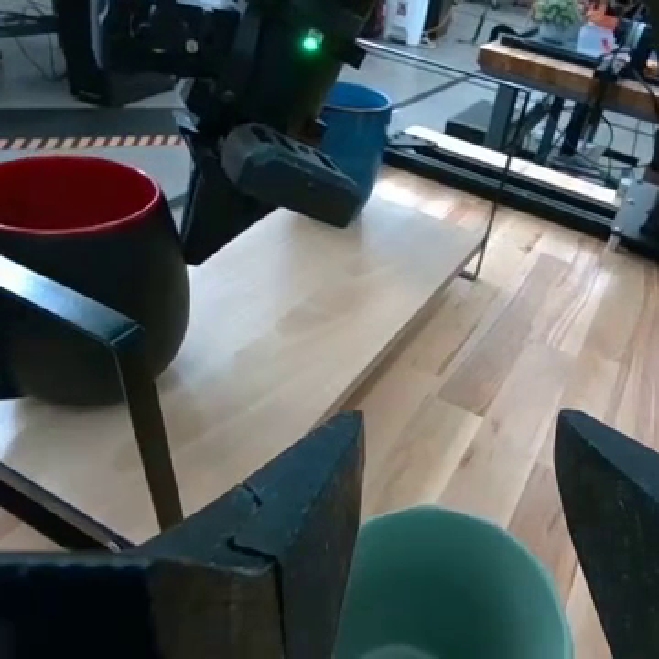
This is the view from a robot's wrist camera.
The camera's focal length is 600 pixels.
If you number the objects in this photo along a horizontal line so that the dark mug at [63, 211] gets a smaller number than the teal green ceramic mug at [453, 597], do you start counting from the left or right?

Left

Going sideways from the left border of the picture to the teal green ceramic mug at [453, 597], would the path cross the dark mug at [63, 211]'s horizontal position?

Yes

